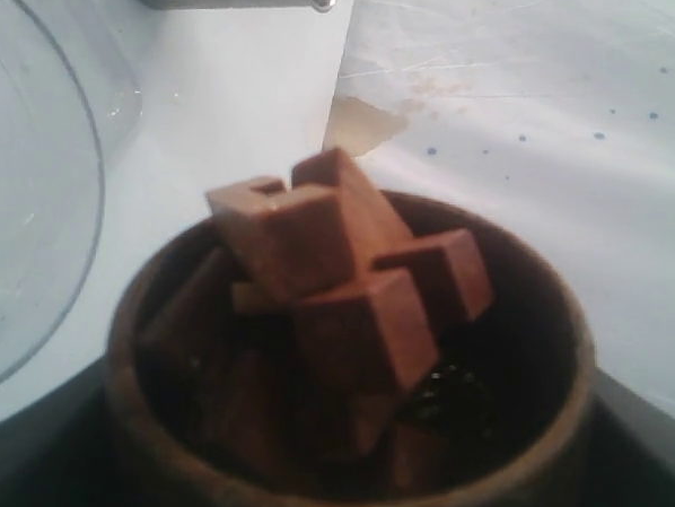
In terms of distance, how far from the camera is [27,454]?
68mm

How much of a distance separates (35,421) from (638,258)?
0.621 meters

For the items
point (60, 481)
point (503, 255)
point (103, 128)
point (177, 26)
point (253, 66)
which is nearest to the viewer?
point (60, 481)

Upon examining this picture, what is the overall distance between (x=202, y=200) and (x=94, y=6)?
0.171 meters

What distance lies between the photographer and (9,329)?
11.65 inches

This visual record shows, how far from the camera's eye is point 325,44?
2.522 ft

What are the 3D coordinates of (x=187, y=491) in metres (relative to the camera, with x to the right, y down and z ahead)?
(-0.017, 0.026, 0.063)

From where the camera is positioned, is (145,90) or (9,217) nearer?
(9,217)

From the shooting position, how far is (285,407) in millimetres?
85

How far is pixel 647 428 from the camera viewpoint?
0.076 meters

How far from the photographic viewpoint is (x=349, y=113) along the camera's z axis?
0.800 metres

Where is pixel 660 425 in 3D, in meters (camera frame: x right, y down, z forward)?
(0.044, 0.023, 0.077)

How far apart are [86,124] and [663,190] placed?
57.5 centimetres

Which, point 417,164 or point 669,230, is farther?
point 417,164

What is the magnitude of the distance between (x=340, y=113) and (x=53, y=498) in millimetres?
771

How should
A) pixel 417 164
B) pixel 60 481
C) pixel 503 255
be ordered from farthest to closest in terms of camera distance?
1. pixel 417 164
2. pixel 503 255
3. pixel 60 481

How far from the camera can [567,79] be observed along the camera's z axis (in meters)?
0.710

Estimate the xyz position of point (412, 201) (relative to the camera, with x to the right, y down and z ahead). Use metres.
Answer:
(0.016, -0.011, 0.115)

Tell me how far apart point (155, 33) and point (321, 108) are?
365 millimetres

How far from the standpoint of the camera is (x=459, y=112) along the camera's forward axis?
2.426ft

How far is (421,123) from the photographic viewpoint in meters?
0.751

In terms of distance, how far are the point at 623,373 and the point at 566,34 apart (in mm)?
454

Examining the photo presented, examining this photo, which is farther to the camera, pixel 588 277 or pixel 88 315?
pixel 588 277
